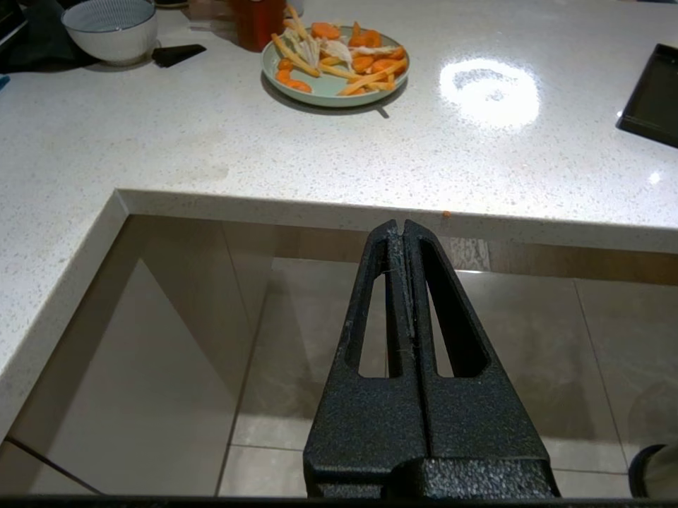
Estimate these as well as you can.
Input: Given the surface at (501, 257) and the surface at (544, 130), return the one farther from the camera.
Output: the surface at (501, 257)
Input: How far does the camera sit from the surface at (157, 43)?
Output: 27.2 inches
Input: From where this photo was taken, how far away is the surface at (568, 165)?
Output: 20.0 inches
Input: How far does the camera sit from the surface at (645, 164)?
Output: 20.1 inches
